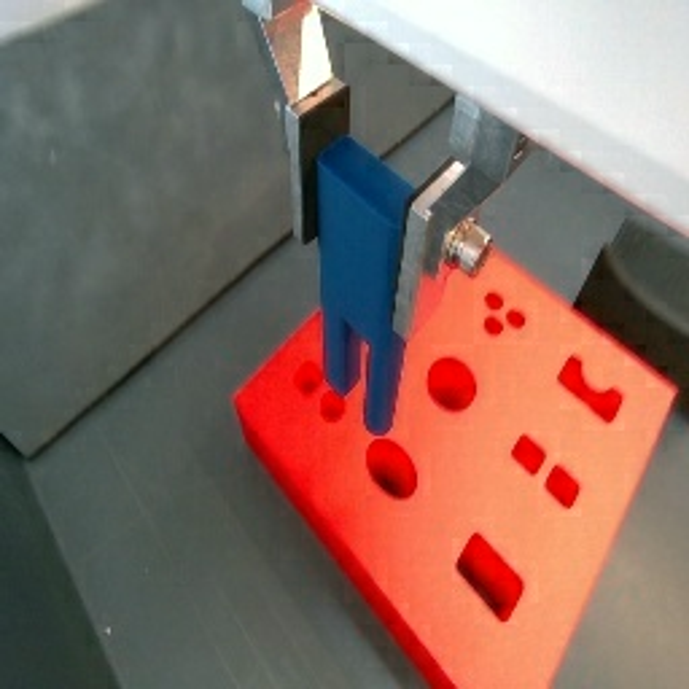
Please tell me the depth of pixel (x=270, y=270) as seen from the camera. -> Pixel (x=270, y=270) is at a depth of 0.423 meters.
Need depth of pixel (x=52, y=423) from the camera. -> The range from the camera to pixel (x=52, y=423) is 0.333 meters.
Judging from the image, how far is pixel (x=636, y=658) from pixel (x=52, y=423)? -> A straight line from pixel (x=636, y=658) to pixel (x=52, y=423) would be 0.437 meters long.
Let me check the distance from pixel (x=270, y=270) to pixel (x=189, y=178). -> Between pixel (x=270, y=270) and pixel (x=189, y=178), the distance is 0.098 meters.
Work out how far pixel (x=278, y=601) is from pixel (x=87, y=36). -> Measured in 3D, the distance from pixel (x=278, y=601) to pixel (x=87, y=36) is 0.361 meters.
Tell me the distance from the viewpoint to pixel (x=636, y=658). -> Relative to the camera, pixel (x=636, y=658) sits at a depth of 0.268 meters.
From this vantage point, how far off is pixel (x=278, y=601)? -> Relative to the camera, pixel (x=278, y=601) sits at a depth of 0.284 meters.
